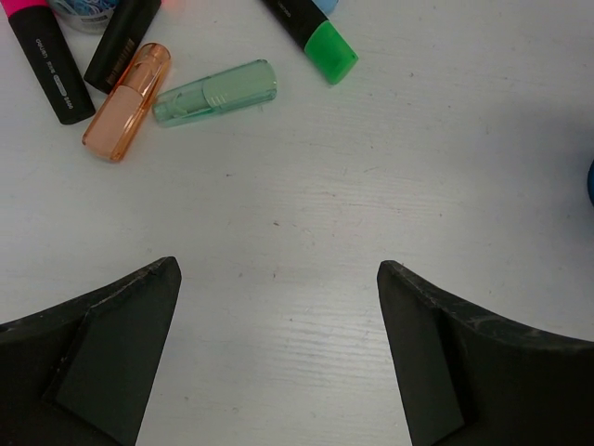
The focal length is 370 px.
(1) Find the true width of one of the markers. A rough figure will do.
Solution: 25 millimeters
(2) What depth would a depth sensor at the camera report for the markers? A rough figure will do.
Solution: 241 millimeters
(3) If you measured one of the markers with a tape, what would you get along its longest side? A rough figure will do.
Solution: 84 millimeters
